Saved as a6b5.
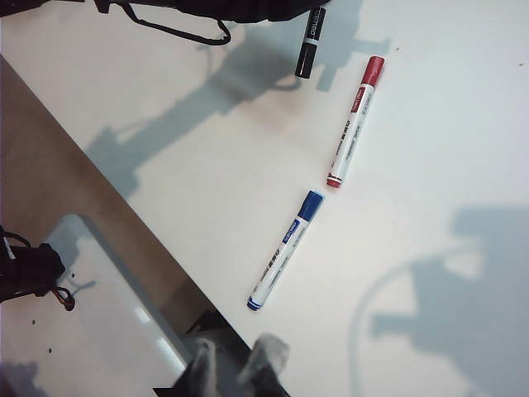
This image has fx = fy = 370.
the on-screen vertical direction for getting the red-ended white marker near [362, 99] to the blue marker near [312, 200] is down
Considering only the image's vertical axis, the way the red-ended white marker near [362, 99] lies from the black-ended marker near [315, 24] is down.
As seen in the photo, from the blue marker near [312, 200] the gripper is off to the left.
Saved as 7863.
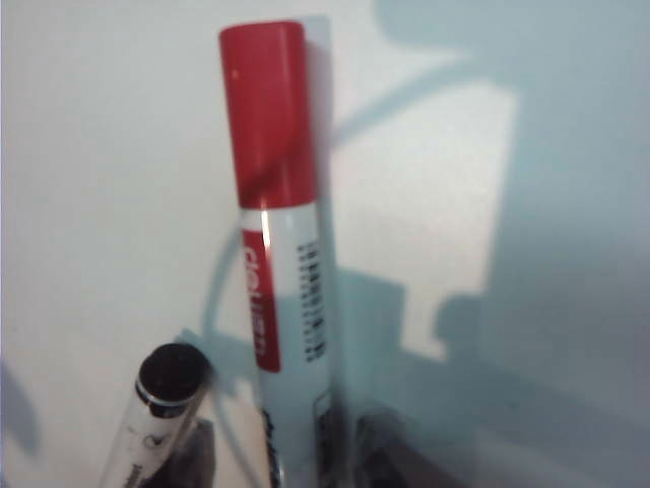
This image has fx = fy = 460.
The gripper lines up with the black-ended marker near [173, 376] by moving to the left.
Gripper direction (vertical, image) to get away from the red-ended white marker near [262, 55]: down.
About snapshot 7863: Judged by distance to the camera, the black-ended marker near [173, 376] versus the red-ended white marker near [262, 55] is farther.
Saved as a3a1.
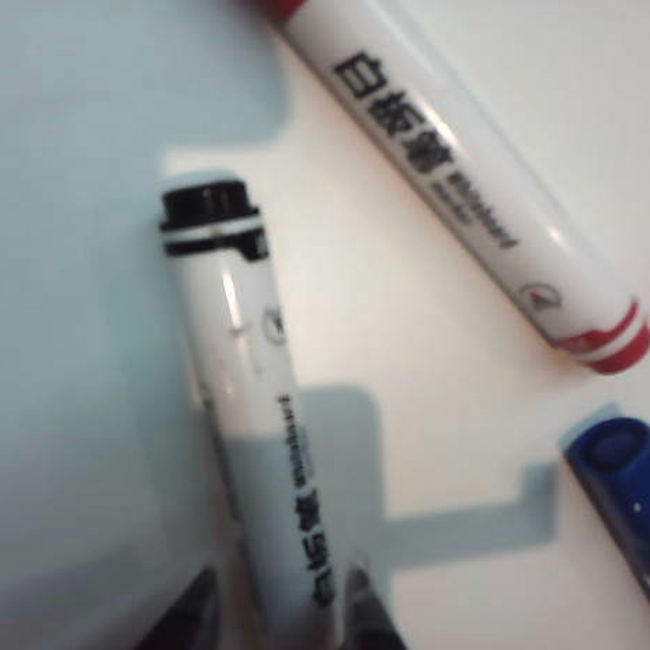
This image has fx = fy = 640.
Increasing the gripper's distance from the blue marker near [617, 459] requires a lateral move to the left.
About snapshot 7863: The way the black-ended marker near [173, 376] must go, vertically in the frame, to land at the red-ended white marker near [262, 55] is up.
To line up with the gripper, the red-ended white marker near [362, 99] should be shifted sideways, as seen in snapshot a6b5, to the left.
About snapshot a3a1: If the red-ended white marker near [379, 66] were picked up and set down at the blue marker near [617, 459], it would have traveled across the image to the right.
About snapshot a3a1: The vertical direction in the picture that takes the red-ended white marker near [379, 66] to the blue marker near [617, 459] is down.
